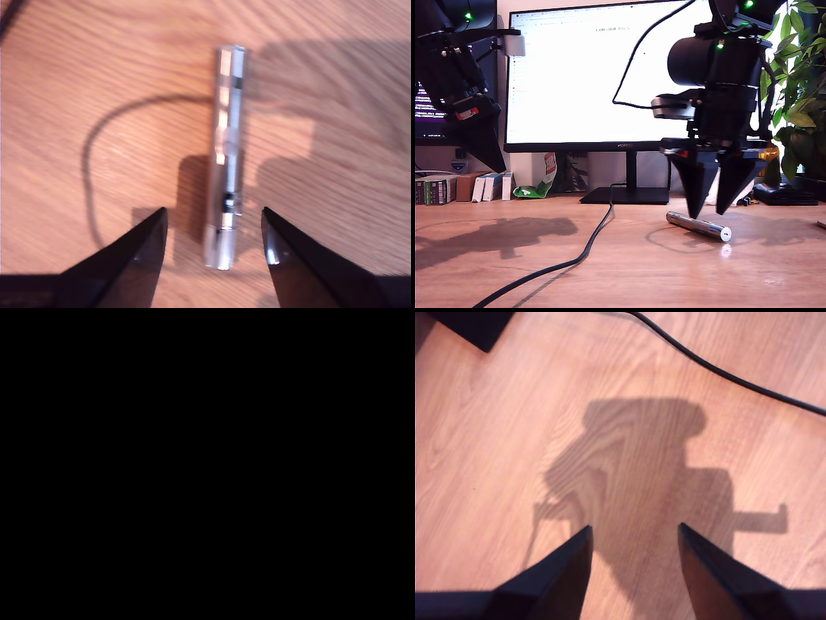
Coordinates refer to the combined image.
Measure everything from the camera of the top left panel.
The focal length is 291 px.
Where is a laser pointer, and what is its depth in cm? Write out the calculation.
Pixel: (226, 154)
Opposite edges: (219, 270), (235, 44)
Apparent size = √((235 - 219)² + (270 - 44)²) = 227 px
True size ≈ 11.1 cm
Distance from the camera = focal length × true size / apparent size = 291 × 11.1 / 227 = 14.2 cm
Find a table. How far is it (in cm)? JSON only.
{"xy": [77, 83], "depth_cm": 15.4}
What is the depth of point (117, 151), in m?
0.16
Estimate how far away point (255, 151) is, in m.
0.16
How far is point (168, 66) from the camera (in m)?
0.15
